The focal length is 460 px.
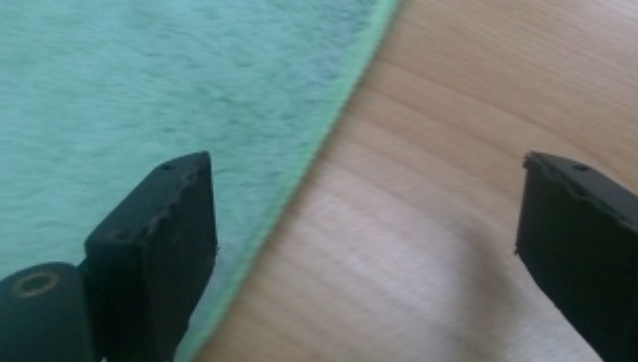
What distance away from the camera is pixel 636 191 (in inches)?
4.76

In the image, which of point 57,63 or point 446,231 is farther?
point 57,63

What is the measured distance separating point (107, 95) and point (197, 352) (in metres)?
0.08

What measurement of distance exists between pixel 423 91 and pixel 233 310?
81mm

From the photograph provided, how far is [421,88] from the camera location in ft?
0.44

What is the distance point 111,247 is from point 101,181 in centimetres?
5.1

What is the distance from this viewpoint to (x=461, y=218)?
0.12 metres

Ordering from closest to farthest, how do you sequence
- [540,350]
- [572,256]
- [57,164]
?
[572,256] < [540,350] < [57,164]

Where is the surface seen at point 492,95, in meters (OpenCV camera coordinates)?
(0.052, -0.026, 0.134)

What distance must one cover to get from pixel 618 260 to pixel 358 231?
0.06 meters

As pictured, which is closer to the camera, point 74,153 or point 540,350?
point 540,350

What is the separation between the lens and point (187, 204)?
80 mm

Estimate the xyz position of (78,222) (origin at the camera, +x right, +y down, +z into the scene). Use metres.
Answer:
(-0.053, 0.009, 0.102)

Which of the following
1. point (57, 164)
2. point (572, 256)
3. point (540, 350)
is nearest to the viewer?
point (572, 256)

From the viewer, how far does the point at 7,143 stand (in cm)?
13.0

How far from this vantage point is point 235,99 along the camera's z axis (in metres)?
0.14

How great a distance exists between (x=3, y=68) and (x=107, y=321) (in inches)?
4.51

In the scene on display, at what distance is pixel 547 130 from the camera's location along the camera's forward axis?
129 mm

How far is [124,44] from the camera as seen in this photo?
0.14 metres

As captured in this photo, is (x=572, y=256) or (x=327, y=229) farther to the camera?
(x=327, y=229)

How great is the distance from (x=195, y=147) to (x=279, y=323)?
0.172 feet

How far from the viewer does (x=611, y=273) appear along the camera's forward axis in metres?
0.07

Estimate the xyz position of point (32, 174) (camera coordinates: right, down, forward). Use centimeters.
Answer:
(-7.9, -0.2, 12.6)
